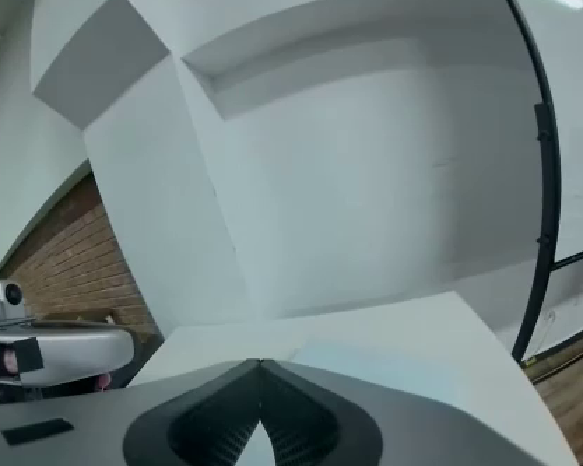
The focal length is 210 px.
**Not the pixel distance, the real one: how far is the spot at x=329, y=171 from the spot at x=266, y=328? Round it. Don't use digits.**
Forty-six centimetres.

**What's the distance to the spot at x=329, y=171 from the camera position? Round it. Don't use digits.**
Sixty centimetres.

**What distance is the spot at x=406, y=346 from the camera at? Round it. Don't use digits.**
Thirty-five centimetres.

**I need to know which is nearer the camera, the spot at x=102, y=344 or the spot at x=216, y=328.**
The spot at x=102, y=344.

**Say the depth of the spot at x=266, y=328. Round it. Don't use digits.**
Fifty centimetres.

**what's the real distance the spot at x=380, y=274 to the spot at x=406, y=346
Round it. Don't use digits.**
Thirty-two centimetres.

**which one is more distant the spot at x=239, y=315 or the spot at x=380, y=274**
The spot at x=380, y=274.

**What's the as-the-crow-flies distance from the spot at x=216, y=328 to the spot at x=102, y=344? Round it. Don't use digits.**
Fifty-two centimetres.

